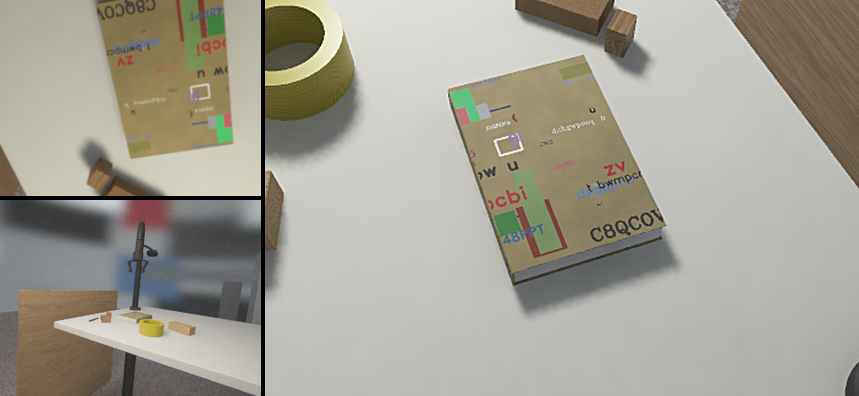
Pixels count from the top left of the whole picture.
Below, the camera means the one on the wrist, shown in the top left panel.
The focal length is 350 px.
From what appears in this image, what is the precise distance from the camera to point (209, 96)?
15.52 inches

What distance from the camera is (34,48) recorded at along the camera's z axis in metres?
0.407

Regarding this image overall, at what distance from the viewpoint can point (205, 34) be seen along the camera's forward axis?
36.9cm

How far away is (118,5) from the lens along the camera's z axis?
0.363 meters

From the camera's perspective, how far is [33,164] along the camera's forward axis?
0.466m

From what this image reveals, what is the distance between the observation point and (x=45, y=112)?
1.432ft

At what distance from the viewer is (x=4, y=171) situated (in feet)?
3.157

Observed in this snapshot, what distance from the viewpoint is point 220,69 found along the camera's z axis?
382mm

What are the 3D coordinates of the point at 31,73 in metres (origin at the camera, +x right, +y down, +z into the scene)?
(-0.116, -0.029, 0.418)

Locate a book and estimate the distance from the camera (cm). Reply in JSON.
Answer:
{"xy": [169, 67], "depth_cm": 38.4}

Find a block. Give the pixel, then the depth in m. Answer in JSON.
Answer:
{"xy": [99, 174], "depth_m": 0.431}
